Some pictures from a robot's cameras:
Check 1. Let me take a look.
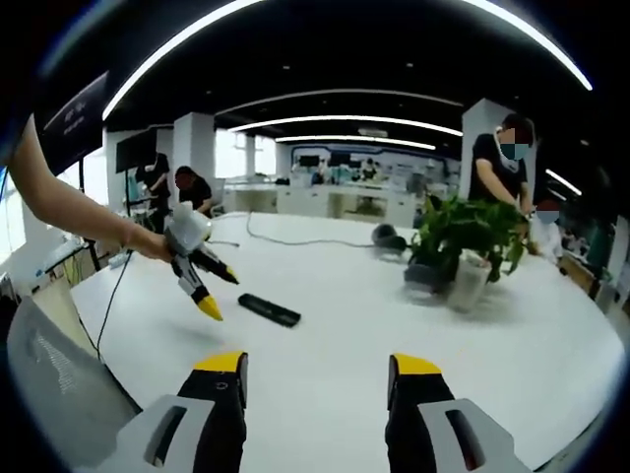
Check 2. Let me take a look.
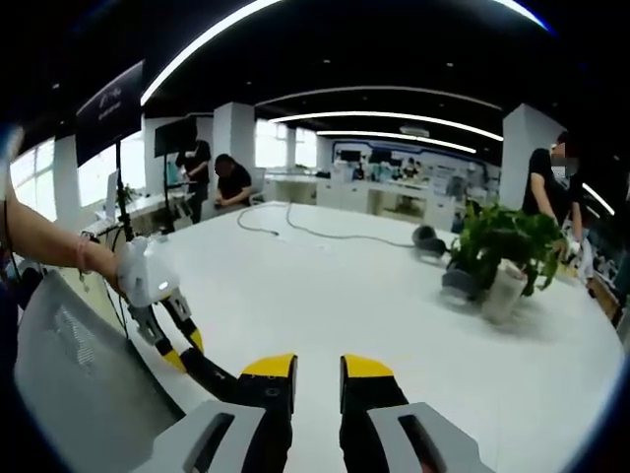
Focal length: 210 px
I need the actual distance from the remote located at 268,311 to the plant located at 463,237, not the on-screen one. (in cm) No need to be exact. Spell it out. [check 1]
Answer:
forty-seven centimetres
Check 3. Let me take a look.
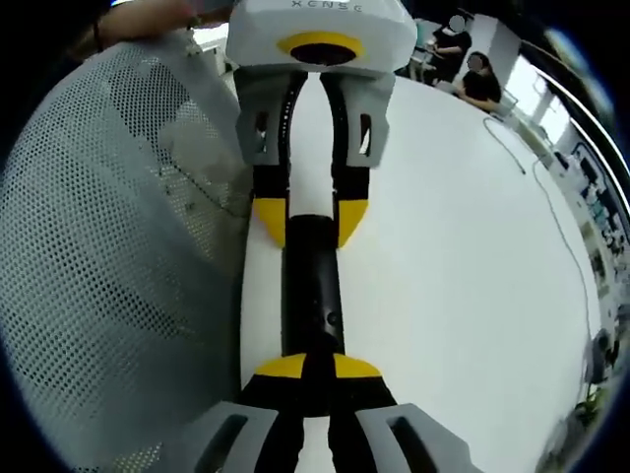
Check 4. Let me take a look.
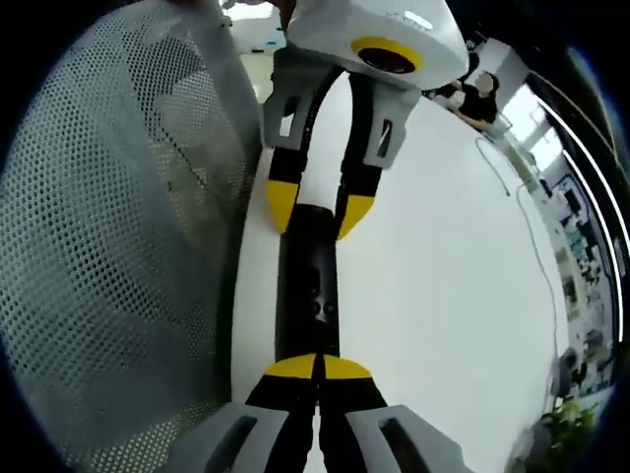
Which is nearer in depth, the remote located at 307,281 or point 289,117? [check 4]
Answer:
the remote located at 307,281
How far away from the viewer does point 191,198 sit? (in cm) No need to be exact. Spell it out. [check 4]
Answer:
thirteen centimetres
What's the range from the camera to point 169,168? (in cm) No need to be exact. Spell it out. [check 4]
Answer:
eleven centimetres
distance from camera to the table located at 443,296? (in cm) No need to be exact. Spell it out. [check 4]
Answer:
eighteen centimetres
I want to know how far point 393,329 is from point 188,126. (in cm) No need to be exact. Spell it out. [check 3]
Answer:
twenty-four centimetres
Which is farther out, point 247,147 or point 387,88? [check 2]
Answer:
point 247,147
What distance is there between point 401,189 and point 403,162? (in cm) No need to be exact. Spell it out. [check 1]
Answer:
two hundred fifty-nine centimetres
